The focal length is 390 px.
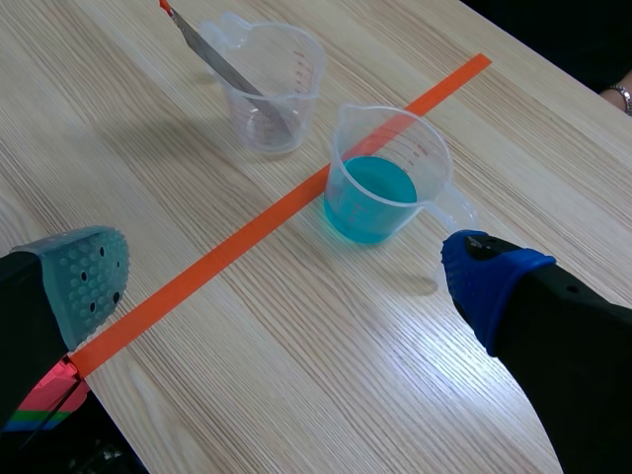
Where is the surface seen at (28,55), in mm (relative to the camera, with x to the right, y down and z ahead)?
(-318, -194, 412)

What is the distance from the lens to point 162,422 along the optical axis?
28.0 centimetres

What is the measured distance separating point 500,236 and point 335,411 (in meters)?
0.226

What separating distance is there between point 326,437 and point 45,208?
12.19 inches

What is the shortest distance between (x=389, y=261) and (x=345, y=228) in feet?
0.171

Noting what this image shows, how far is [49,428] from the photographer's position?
10.72 inches

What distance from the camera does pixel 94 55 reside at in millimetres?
422

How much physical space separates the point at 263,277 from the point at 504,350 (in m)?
0.259

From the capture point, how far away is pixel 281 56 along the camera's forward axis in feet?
1.191

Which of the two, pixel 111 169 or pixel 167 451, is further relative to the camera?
pixel 111 169

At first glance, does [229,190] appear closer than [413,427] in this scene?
No

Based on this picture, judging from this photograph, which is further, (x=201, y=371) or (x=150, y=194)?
(x=150, y=194)

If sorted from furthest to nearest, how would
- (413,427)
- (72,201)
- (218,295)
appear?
(72,201), (218,295), (413,427)

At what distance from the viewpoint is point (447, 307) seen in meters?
0.337

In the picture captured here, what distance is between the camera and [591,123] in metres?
0.454

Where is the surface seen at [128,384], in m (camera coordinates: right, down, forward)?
(-0.145, 0.113, 0.288)

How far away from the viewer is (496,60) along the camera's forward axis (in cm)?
48.4

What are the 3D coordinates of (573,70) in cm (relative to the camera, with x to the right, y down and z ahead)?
(39.8, -26.0, 60.2)

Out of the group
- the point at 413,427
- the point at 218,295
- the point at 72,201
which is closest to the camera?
the point at 413,427

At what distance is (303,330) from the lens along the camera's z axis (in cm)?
31.8

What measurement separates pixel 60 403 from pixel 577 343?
324 millimetres

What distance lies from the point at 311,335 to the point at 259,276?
0.067m

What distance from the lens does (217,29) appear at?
13.40 inches
